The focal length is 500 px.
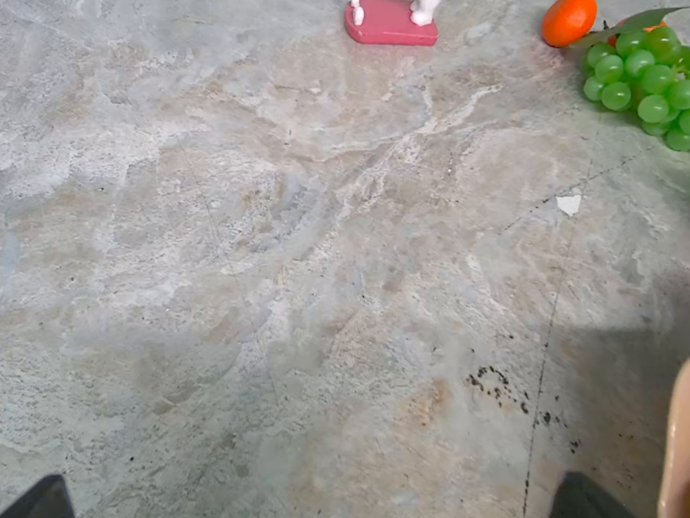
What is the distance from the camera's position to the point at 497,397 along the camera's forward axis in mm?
262

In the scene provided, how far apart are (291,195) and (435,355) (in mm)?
123

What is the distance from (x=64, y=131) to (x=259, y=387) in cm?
20.5

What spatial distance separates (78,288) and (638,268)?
12.80 inches

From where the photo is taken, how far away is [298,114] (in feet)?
1.134

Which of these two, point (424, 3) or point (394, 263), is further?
point (424, 3)

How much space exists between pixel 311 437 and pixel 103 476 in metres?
0.091

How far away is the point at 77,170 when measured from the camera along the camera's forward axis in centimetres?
29.4

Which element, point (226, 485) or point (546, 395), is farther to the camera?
point (546, 395)

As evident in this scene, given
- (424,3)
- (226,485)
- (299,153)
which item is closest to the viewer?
(226,485)

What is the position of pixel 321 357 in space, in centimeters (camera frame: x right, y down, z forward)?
(-1.3, 4.6, 25.8)

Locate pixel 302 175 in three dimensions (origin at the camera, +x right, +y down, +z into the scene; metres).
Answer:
(-0.029, -0.051, 0.317)

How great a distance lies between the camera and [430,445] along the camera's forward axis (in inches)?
9.65

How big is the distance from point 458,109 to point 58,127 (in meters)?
0.281

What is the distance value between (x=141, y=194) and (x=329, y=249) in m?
0.119

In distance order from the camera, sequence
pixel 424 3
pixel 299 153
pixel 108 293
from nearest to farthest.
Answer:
pixel 108 293
pixel 299 153
pixel 424 3

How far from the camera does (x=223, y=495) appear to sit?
22.1 centimetres

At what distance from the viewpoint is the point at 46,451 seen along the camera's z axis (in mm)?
217

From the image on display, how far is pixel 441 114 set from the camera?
14.42 inches

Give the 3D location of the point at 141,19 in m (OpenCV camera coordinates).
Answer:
(-0.166, -0.181, 0.377)

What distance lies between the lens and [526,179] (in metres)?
0.343

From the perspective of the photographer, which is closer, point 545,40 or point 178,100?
point 178,100

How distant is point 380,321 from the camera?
27.4cm
